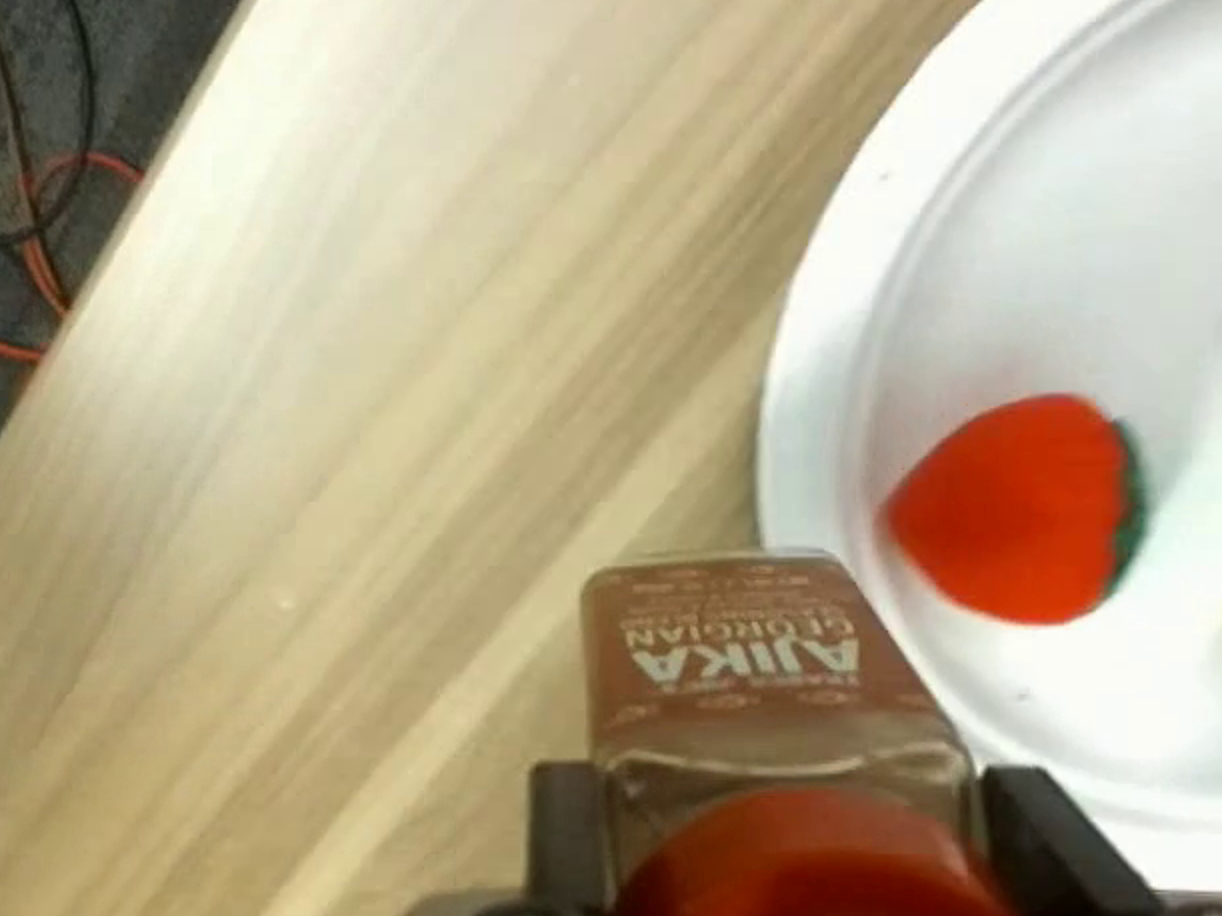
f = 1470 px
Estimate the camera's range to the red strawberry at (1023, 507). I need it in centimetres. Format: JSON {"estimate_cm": 30.1}
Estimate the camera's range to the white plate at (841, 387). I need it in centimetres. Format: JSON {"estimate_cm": 28.9}
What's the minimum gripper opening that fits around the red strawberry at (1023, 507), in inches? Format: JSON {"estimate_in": 2.0}
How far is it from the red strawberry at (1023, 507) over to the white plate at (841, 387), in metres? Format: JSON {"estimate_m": 0.047}
